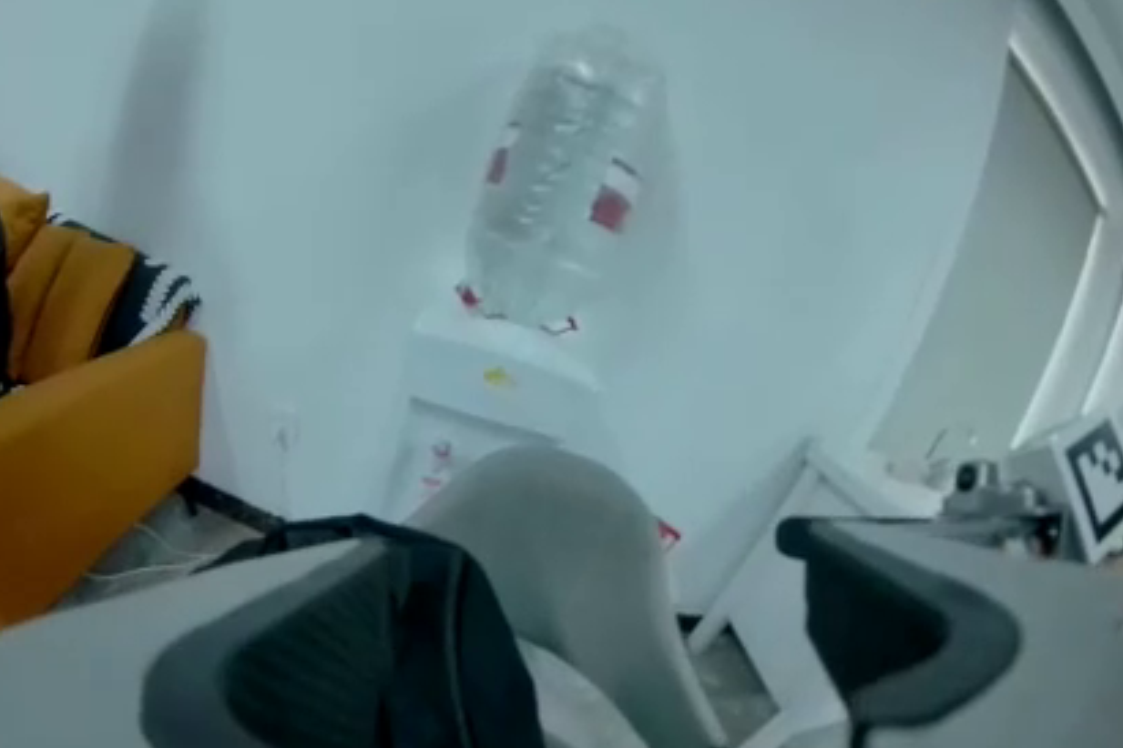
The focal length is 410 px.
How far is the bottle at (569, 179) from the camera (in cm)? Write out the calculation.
Physical size ≈ 22.6 cm
Endpoints: (497, 149), (633, 207)
Size in the image = √((633 - 497)² + (207 - 149)²) = 148 px
Distance from the camera = focal length × physical size / size in the image = 410 × 22.6 / 148 = 62.6 cm
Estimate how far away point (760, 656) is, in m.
1.026
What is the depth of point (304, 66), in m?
0.648
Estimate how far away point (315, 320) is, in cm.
78.2
